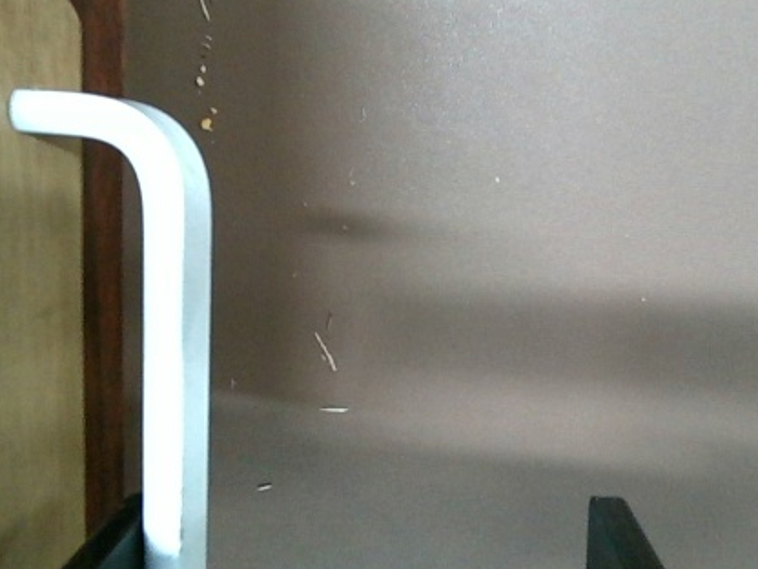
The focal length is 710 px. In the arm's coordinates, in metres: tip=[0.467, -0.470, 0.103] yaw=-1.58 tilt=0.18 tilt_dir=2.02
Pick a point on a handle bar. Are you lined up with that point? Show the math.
Handle bar: pixel (175, 365)
Where the gripper would land: (446, 357)
Offset right in the image ≈ -0.027 m
Offset up in the image ≈ 0.049 m
Image right, in the arm's axes = (cos(yaw), sin(yaw)) = (cos(-1.58), sin(-1.58)) = (-0.009, -1.000)
Image up, in the arm's axes = (-sin(yaw), cos(yaw)) = (1.000, -0.009)
Move = offset right × image right + offset up × image up = -0.027 × (-0.009, -1.000) + 0.049 × (1.000, -0.009) = (0.049, 0.027) m
Goal = tip + move = (0.467, -0.470) + (0.049, 0.027) = (0.516, -0.443) m
Length of the move = √(0.049² + 0.027²) = 0.056 m
Lined up (within 0.02 m)? 0.056 ≥ 0.02, so no
